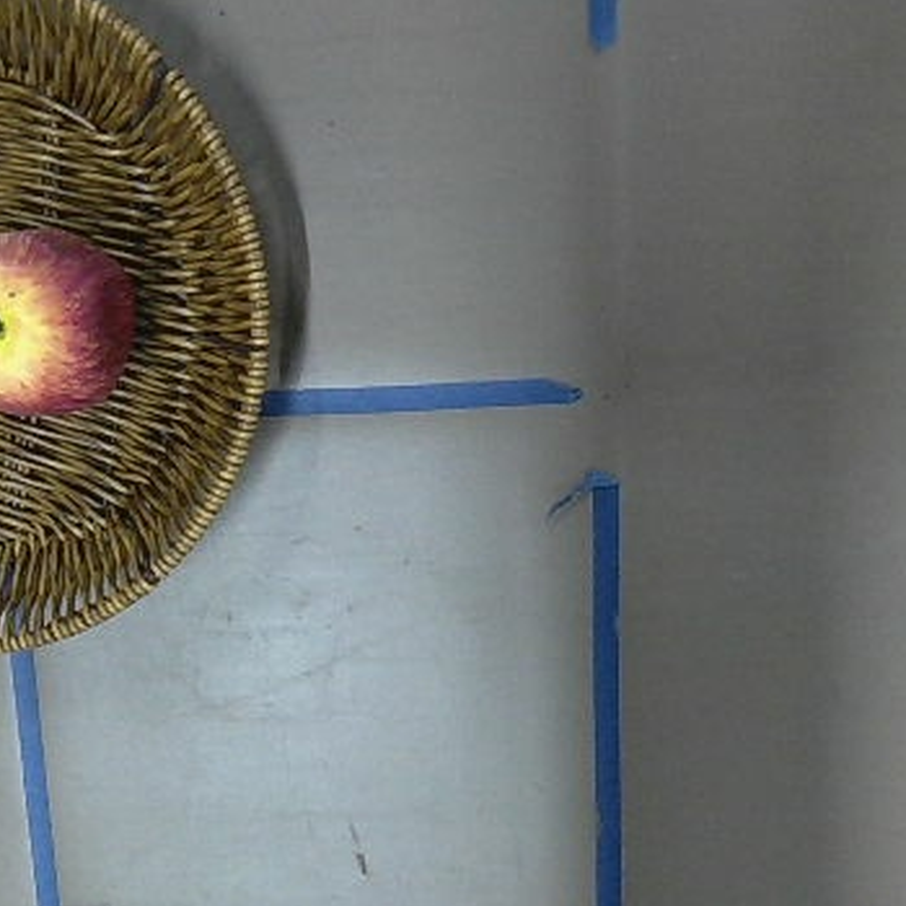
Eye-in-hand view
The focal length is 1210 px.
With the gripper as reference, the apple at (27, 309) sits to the left.
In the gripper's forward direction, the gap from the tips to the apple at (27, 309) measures 253mm.
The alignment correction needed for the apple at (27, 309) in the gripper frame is 130mm to the left and 67mm up.
